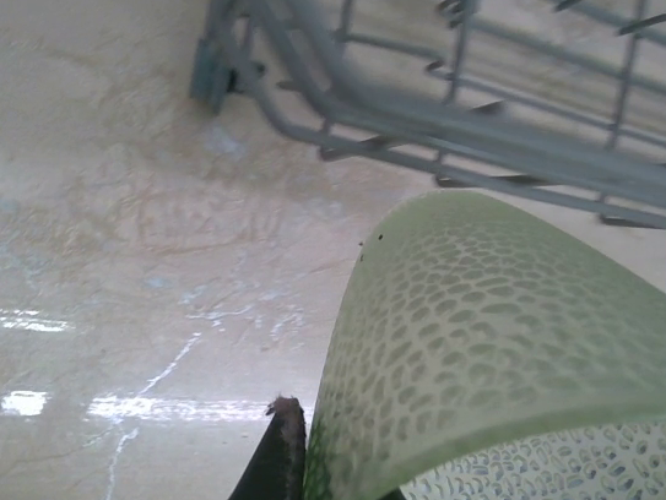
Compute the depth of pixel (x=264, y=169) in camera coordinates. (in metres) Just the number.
0.235
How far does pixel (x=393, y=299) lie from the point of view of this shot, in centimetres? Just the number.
9.5
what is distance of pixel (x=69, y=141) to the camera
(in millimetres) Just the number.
204
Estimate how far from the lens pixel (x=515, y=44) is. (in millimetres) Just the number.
286
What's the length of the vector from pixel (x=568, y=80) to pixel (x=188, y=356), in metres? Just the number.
0.276
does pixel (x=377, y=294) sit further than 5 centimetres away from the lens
Yes.
